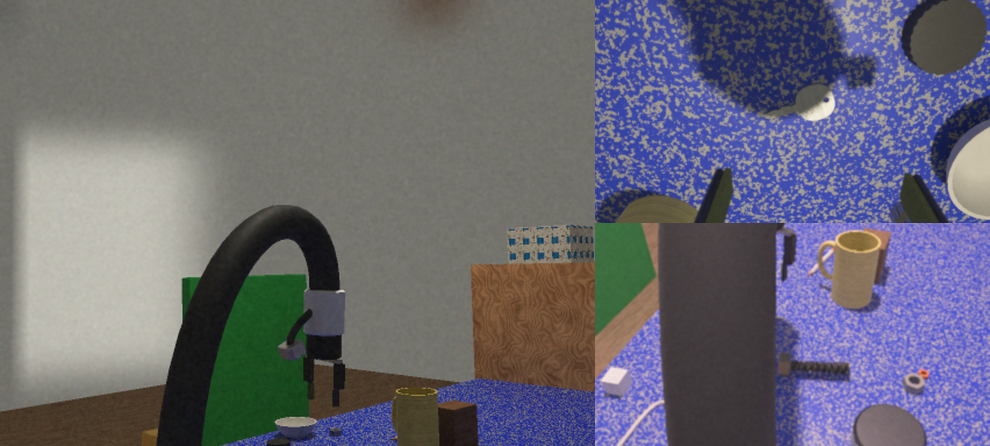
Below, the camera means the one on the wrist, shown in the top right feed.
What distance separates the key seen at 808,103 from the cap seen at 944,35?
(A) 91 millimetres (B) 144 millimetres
(A) 91 millimetres
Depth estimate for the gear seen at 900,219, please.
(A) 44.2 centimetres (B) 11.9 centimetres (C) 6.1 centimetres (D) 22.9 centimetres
(D) 22.9 centimetres
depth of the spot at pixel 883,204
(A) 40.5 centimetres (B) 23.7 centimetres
(B) 23.7 centimetres
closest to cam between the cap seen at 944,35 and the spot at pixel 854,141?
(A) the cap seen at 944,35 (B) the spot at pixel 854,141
(A) the cap seen at 944,35
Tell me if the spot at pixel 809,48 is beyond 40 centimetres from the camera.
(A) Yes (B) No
(B) No
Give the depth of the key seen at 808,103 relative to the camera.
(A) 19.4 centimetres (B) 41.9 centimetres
(A) 19.4 centimetres
